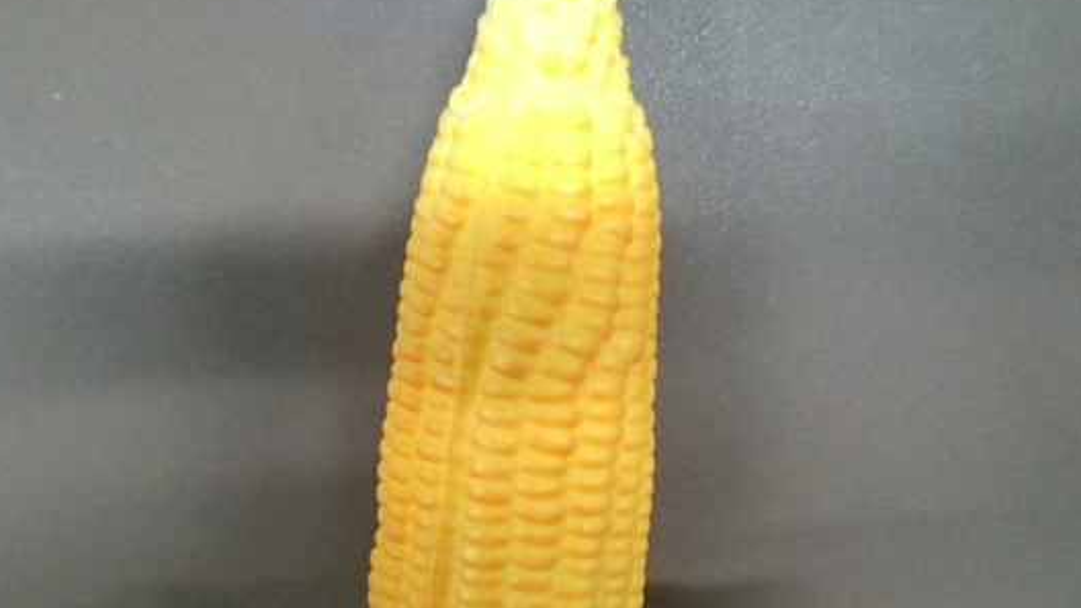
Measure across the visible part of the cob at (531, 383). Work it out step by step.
Actual size: about 4.4 cm
Edges: (392, 372), (653, 393)
Size in the image = sqrt((653 - 392)^2 + (393 - 372)^2) = 262 px
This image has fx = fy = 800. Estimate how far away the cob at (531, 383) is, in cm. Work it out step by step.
Depth = focal length * actual size / size in the image = 800 * 4.4 / 262 = 13.4 cm
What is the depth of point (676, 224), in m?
0.15
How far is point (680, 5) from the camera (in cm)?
14.3
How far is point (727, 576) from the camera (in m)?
0.17
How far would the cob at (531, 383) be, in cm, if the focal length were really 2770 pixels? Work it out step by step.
Depth = focal length * actual size / size in the image = 2770 * 4.4 / 262 = 46.5 cm
